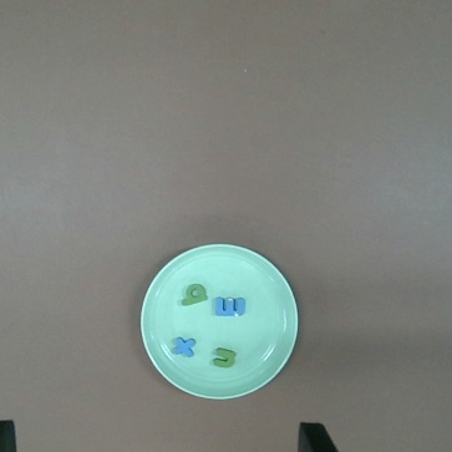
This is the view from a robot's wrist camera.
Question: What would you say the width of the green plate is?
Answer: 19.8 centimeters

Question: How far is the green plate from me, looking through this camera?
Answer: 63.0 centimeters

